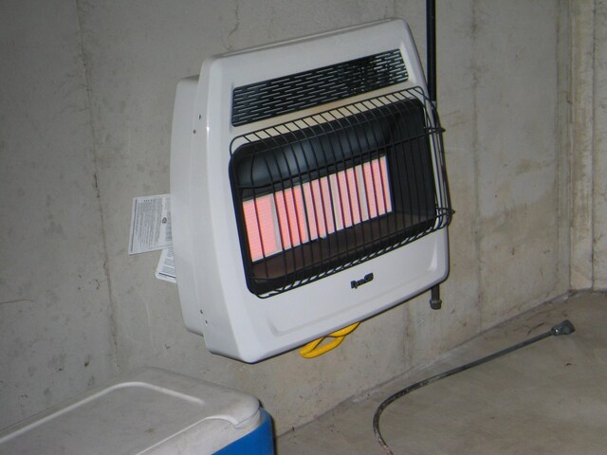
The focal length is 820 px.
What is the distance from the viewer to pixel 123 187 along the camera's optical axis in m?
1.70

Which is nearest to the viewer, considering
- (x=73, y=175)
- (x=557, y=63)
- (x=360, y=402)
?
(x=73, y=175)

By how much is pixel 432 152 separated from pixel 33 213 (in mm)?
904

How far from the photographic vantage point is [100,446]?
1331 mm

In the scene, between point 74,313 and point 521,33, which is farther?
point 521,33

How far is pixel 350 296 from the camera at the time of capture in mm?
1782

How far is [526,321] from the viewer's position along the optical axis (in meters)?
2.78

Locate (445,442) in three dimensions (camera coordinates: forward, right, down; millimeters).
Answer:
(2064, 358, 542)

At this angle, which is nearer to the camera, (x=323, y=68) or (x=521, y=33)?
(x=323, y=68)

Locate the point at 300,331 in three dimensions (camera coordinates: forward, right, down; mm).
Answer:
(1698, -7, 216)

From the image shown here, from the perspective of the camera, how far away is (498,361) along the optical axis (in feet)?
8.17

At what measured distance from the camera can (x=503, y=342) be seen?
2621mm

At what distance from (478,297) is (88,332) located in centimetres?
141

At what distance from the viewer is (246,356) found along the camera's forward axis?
164 cm

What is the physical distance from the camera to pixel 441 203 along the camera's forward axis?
1934 millimetres

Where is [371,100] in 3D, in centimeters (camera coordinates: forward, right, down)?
(177, 15, -28)

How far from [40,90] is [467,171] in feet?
4.59

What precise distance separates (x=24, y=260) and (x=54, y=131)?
0.25m

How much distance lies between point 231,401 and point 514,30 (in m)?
1.67

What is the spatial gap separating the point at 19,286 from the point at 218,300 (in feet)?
1.24

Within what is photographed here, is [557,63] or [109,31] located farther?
[557,63]

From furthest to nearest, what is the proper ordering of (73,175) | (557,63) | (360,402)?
(557,63) → (360,402) → (73,175)

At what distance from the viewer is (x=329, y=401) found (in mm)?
2260
